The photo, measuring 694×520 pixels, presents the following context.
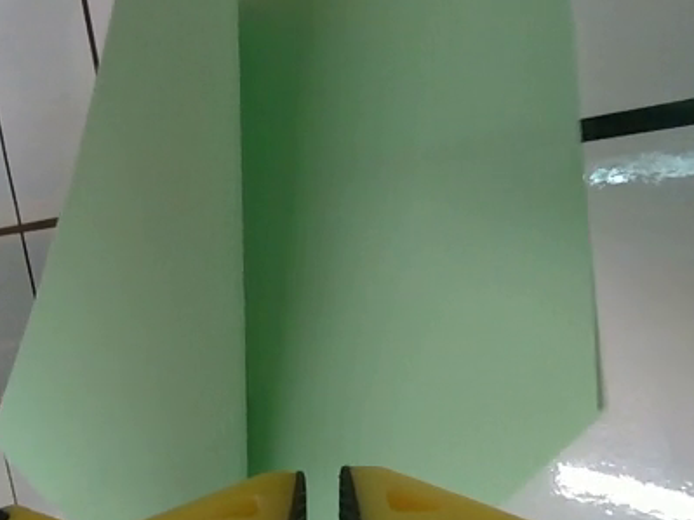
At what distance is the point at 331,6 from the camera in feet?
0.49

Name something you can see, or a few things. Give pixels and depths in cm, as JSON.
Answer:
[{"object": "paper", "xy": [414, 225], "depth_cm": 14.8}]

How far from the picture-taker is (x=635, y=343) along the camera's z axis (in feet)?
0.40

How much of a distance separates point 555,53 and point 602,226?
31mm

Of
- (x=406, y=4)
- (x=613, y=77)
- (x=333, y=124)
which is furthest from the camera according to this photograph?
(x=333, y=124)

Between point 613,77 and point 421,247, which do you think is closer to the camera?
point 613,77

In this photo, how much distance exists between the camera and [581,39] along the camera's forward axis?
11.6 centimetres

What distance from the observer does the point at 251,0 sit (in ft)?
0.55

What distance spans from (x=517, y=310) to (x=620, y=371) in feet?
0.07

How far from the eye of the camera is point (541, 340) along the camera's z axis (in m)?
0.13

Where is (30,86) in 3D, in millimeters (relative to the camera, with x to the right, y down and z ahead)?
(-127, -70, 266)

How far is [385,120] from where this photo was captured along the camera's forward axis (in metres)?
0.15

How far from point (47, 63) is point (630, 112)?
0.22 metres

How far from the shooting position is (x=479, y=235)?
137mm

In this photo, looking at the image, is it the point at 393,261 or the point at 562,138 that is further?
the point at 393,261

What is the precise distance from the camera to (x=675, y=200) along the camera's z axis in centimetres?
11.1

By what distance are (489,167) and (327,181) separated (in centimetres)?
4.4

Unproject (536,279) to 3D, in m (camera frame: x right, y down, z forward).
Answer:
(0.035, 0.004, 0.131)
